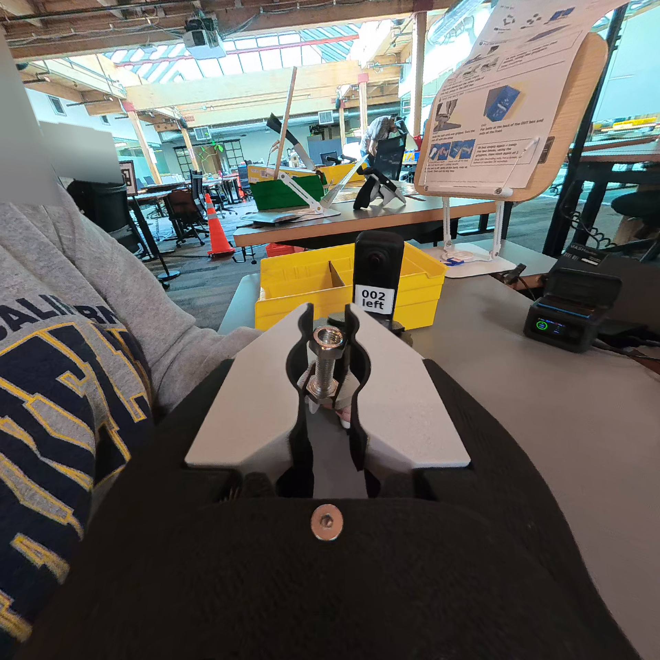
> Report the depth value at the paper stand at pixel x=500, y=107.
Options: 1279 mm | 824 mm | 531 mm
531 mm
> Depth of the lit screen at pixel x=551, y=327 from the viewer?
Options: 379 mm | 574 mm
379 mm
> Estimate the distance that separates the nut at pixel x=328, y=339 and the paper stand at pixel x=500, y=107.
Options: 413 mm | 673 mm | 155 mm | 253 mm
673 mm
